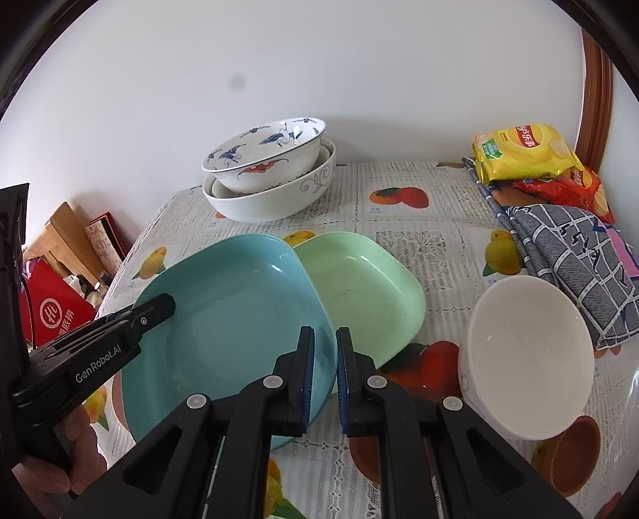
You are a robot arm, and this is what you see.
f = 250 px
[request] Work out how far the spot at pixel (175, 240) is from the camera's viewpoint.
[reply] 35.1cm
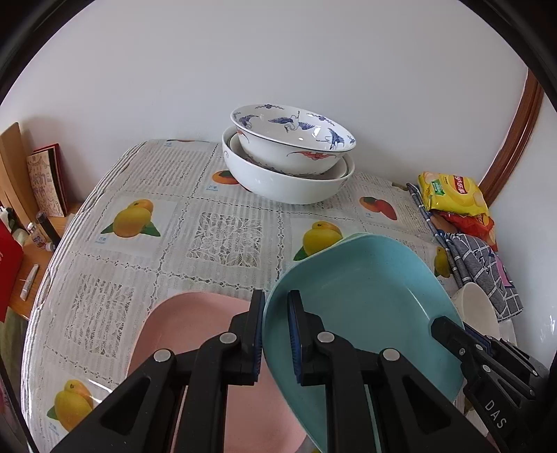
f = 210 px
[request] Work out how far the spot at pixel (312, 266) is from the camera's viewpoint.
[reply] 13.2cm
